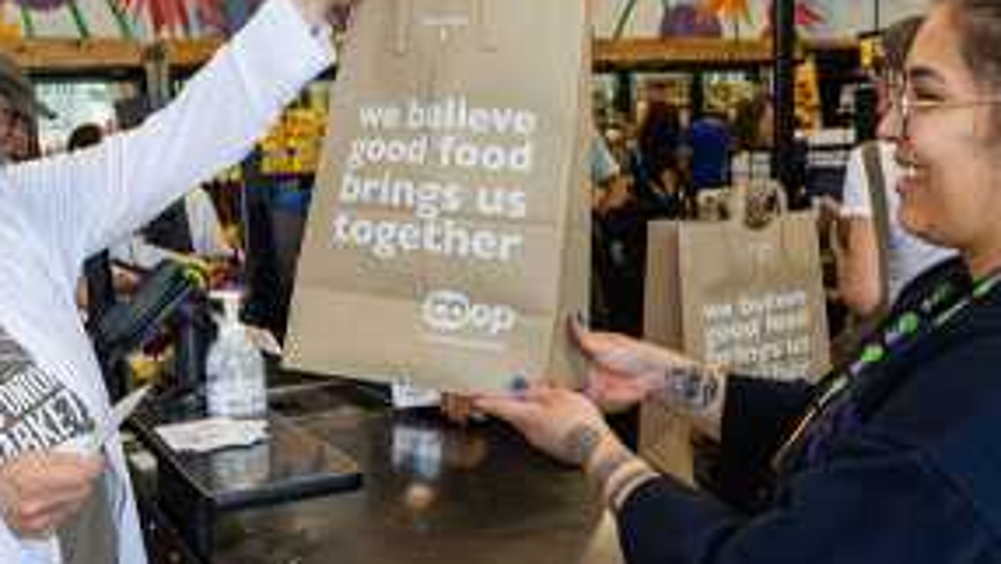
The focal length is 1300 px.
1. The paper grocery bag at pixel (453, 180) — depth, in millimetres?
1250 millimetres
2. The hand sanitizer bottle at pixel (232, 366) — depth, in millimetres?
1750 millimetres
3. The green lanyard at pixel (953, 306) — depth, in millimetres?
1081 millimetres
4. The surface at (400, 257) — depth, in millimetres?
1285 millimetres
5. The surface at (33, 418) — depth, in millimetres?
1287 millimetres
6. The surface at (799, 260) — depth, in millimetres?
1773 millimetres
